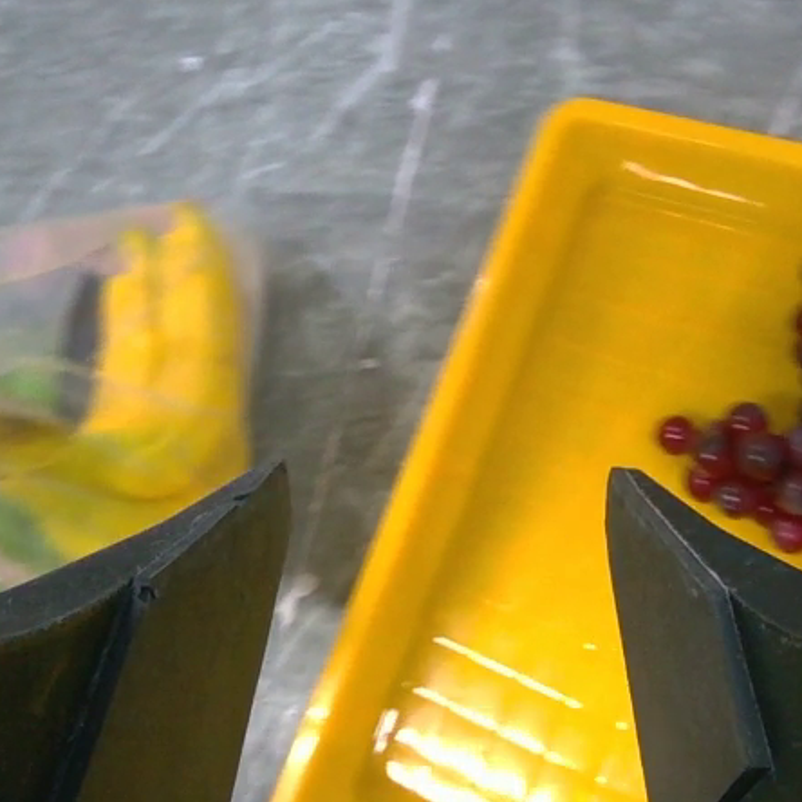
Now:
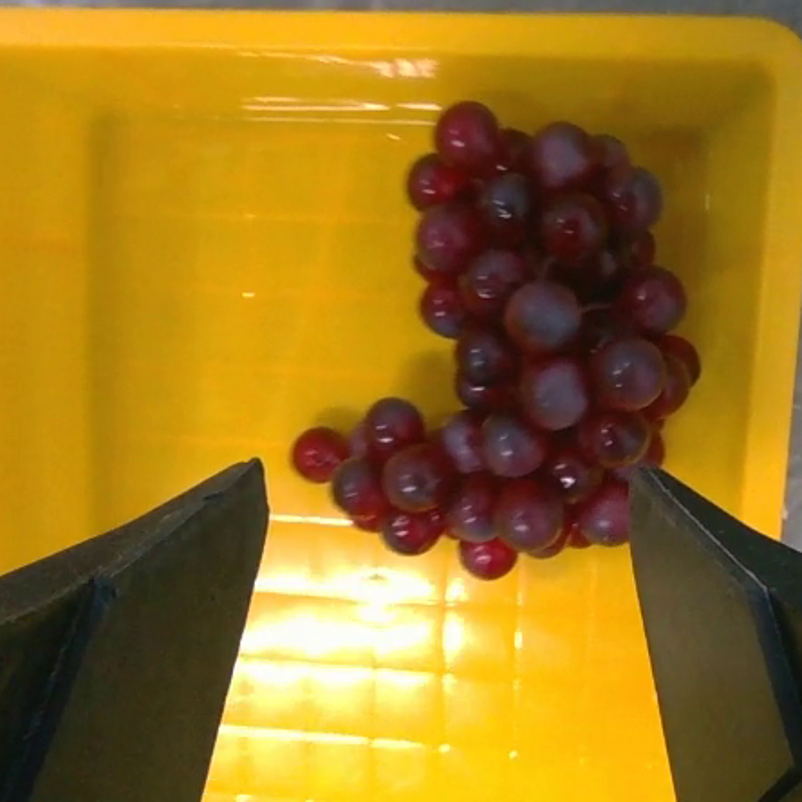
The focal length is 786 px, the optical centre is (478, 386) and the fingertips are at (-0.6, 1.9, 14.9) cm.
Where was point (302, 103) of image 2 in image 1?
[744, 202]
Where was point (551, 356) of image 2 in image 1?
out of view
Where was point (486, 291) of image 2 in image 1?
out of view
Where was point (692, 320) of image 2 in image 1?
out of view
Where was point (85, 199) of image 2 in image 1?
[568, 229]
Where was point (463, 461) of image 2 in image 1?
[797, 455]
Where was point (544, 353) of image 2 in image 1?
out of view
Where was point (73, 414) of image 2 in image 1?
[512, 359]
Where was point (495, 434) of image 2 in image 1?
out of view
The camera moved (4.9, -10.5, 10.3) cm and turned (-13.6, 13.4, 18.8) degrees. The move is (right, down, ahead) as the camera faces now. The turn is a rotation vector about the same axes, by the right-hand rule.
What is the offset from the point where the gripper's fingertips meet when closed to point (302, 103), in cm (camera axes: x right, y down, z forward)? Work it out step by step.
In image 1: (744, 202)
Lens distortion: small
With the camera's turn undone = (744, 202) rotated by (13.6, -13.4, -18.8) degrees = (461, -48)
Parallax in x = 461 − 302 = 159 px
Pixels from centre = 461 − 478 = -17 px
Depth = (focal length × move right − pixels from centre × move ahead) / parallax = (786 × 4.9 − (-17) × 10.3) / 159 = (3851.4 − (-175.1)) / 159 = 4026.5 / 159 = 25.3 cm
Right of the camera = (x − centre x) × depth / focal length = (302 − 478) × 25.3 / 786 = -5.7 cm
Down from the camera = (y − centre y) × depth / focal length = (103 − 386) × 25.3 / 786 = -9.1 cm
From the fingertips = (right, down, depth) − fingertips = (-5.7, -9.1, 25.3) − (-0.6, 1.9, 14.9) = (-5.1, -11.0, 10.4) cm
Between the fingers? no
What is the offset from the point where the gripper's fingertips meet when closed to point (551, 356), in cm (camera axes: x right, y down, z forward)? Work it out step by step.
In image 1: out of view, so can't triangulate
Estimated depth ≈ 21.5 cm
Right of the camera = (x − centre x) × depth / focal length = (551 − 478) × 21.5 / 786 = 2.0 cm
Down from the camera = (y − centre y) × depth / focal length = (356 − 386) × 21.5 / 786 = -0.8 cm
From the fingertips = (right, down, depth) − fingertips = (2.0, -0.8, 21.5) − (-0.6, 1.9, 14.9) = (2.6, -2.7, 6.6) cm
Between the fingers? no
